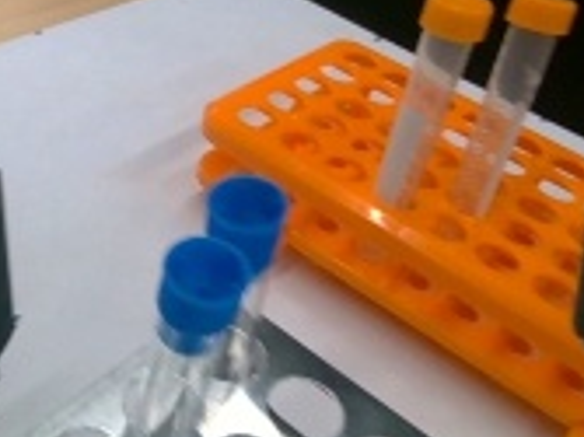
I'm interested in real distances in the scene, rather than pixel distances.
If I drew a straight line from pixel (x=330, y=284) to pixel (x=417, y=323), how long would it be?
4.4 cm

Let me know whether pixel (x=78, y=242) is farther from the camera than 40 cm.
No

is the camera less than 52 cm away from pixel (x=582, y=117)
No

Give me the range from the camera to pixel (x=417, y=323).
29.7 cm

